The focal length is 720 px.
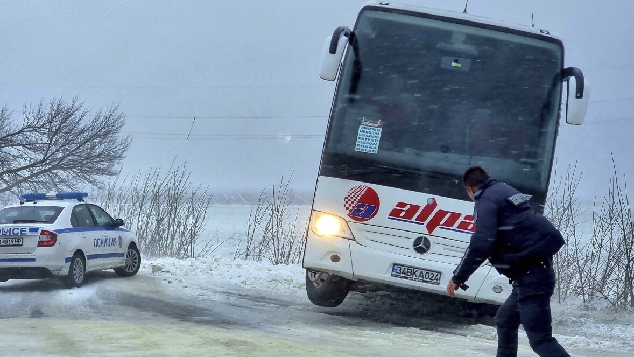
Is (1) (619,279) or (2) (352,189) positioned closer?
(2) (352,189)

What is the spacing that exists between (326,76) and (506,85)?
207 centimetres

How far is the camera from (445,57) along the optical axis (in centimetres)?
838

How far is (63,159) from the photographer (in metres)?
38.2

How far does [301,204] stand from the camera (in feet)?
56.9

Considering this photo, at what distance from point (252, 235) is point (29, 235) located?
7.85 metres

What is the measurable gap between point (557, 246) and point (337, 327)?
3.82 metres

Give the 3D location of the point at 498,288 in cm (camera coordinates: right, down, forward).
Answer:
(201, 122, 806)

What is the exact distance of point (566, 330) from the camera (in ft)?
31.3

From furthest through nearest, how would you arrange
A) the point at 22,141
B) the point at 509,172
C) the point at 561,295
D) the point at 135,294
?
the point at 22,141
the point at 561,295
the point at 135,294
the point at 509,172

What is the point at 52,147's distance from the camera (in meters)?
38.4

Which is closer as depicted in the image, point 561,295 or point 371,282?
point 371,282

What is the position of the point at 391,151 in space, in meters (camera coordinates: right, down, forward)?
(0.84, -0.31, 8.18)

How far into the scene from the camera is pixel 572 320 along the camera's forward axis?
10502mm

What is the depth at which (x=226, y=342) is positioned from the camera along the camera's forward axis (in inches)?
282

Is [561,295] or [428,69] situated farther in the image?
[561,295]

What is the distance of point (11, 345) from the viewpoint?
6890mm

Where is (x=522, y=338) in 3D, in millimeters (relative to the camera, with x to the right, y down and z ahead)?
(2379, 1846, 8409)

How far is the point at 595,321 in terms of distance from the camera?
1070 centimetres

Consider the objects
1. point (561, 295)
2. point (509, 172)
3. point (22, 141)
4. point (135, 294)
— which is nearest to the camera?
point (509, 172)

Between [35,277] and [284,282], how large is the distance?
4131 mm

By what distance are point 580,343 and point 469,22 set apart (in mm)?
3904

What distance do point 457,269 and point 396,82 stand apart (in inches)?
138
